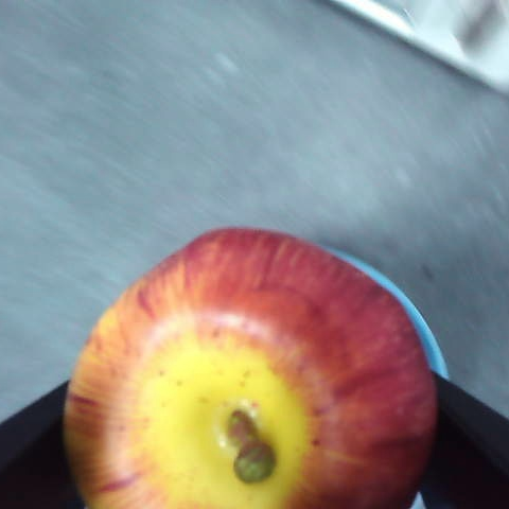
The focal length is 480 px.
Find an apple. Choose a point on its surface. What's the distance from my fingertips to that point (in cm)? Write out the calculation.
Where the fingertips would meet: at (257, 367), depth ≈ 12.3 cm
Apple: at (256, 375), depth ≈ 7.5 cm
Forward = object depth - fingertip depth = 7.5 - 12.3 = -4.8 cm
Right of the fingertips ≈ -0.1 cm
Down from the fingertips ≈ -1.0 cm
Straight-line distance = √(forward² + right² + down²) = √((-4.8)² + (-0.1)² + (-1.0)²) = 4.9 cm
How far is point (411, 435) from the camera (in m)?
0.075
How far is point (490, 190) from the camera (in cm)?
26.2
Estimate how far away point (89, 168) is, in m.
0.274
